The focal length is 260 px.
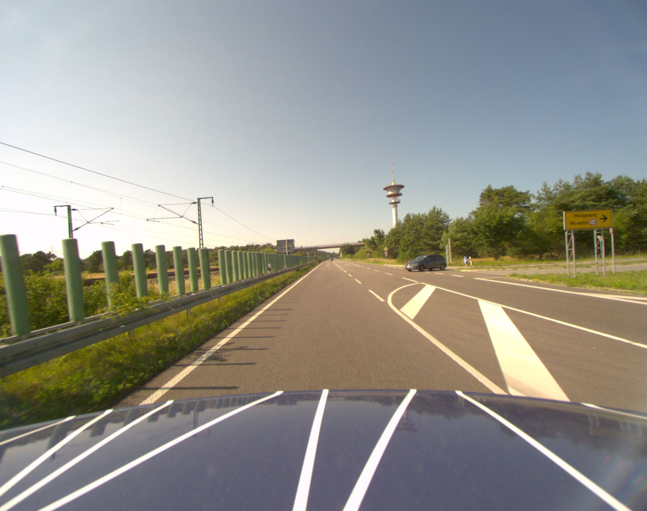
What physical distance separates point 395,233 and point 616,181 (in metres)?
36.4

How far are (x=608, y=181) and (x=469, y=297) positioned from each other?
4678 centimetres

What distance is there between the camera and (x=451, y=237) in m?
35.9

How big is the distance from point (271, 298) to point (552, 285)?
12542 mm

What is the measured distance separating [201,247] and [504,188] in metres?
70.4

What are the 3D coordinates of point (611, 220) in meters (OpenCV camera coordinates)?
(13.60, -1.64, 12.13)

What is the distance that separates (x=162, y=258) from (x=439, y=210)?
59.5 meters

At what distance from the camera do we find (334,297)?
1060 cm

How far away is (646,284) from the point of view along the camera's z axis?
978 centimetres

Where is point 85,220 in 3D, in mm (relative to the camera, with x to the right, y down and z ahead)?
(-24229, -3536, 26686)

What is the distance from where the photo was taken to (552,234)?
31.9 m

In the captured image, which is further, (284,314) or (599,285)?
(599,285)

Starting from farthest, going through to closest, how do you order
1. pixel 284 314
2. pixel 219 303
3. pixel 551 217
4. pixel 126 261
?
1. pixel 551 217
2. pixel 219 303
3. pixel 284 314
4. pixel 126 261

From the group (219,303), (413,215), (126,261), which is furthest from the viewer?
(413,215)

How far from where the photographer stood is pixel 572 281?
11.7 meters

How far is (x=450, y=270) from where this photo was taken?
25077 millimetres

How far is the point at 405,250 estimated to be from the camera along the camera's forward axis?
44.7m

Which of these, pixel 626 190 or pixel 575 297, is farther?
pixel 626 190

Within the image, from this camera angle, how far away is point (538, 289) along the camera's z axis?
10.9m

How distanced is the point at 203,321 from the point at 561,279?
15.5 metres

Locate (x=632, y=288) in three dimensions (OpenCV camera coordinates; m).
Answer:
(10.64, 1.14, 8.80)

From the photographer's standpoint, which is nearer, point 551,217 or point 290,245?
point 290,245

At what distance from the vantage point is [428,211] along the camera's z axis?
5724 centimetres
